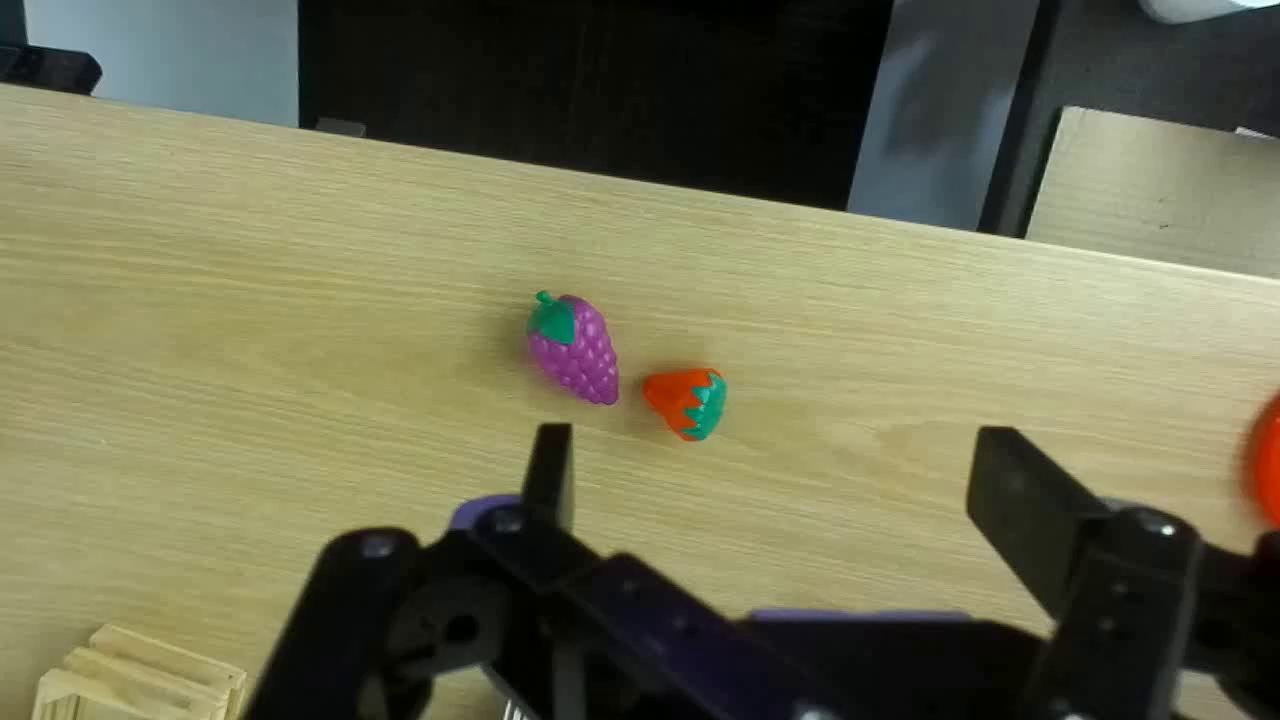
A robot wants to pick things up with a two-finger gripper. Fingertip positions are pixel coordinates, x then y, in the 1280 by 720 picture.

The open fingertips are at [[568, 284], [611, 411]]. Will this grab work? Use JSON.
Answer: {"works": true}

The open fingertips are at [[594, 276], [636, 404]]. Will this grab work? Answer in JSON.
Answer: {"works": false, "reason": "slips"}

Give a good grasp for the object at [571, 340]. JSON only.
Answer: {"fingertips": [[521, 358], [628, 337]]}

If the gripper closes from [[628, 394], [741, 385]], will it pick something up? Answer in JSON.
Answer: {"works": true}

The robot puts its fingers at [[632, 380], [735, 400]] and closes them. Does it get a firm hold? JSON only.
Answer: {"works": true}

